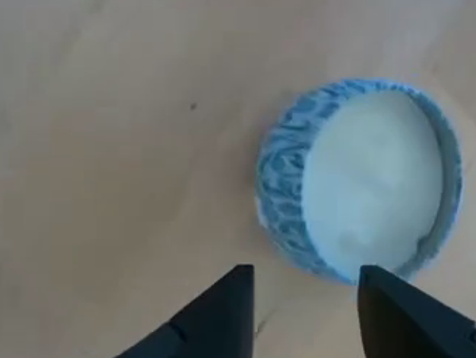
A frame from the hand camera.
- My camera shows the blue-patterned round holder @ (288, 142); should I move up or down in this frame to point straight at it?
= up
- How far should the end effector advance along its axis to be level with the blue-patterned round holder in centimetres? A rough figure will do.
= 4
